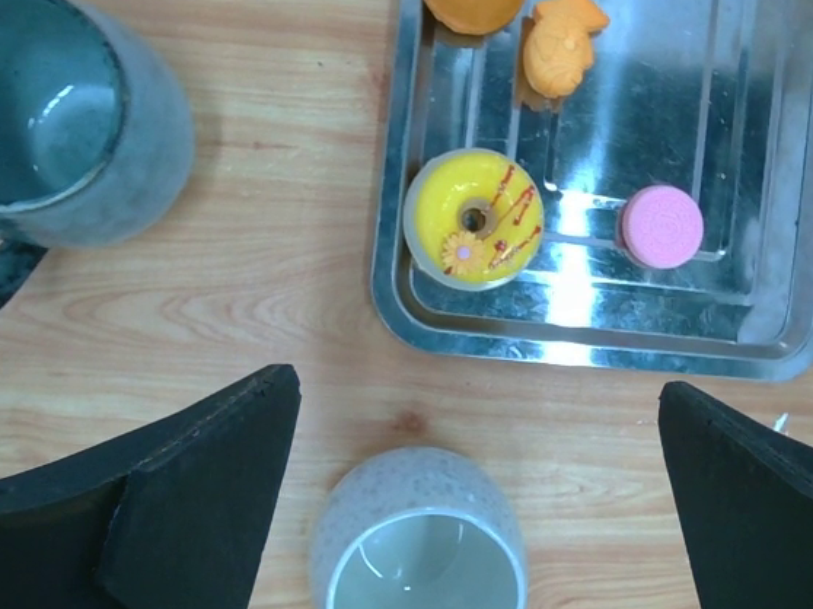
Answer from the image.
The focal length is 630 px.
In a horizontally flipped copy of this photo, which side of the grey mug at pixel <29, 108> would the off-white mug at pixel <420, 582> be on: right or left?
1: right
2: left
Answer:
2: left
Suppose the yellow donut cake at pixel <471, 201> was accidentally set down in the grey mug at pixel <29, 108>'s spot. To return it, should it go right or left in this view?
1: left
2: right
Answer:
2: right
